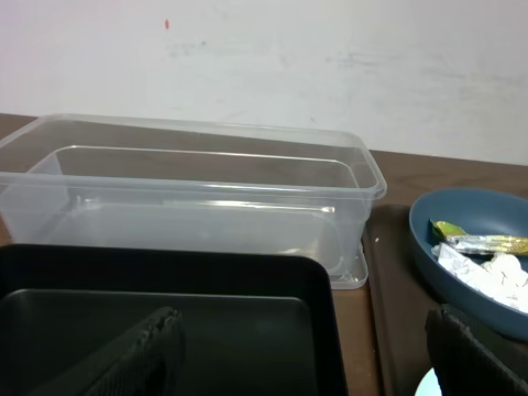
In an unaltered print of this photo, which half, left or right, should you tell a friend to check for the part of the black tray @ x=64, y=296?
Left.
A puck slides from the black tray @ x=64, y=296 horizontally toward the left border of the image. Will it go over the image's central vertical line?
No.
